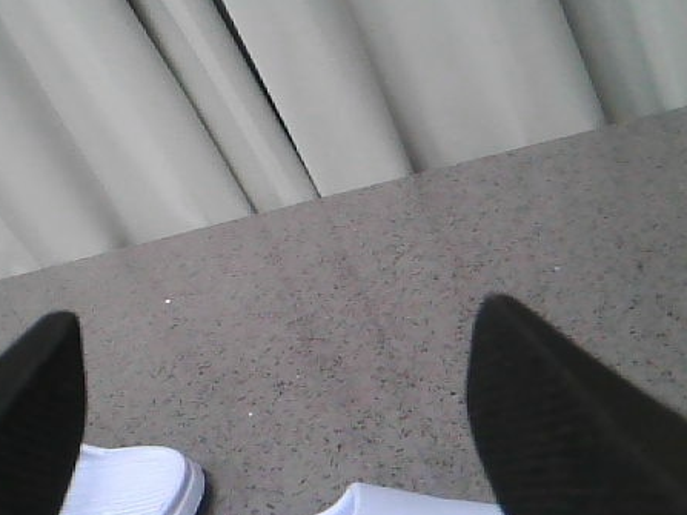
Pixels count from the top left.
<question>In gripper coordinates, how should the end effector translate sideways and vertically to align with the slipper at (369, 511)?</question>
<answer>It's 4.2 centimeters right and 19.1 centimeters down.</answer>
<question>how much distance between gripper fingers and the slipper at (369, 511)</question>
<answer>25.0 centimeters away.</answer>
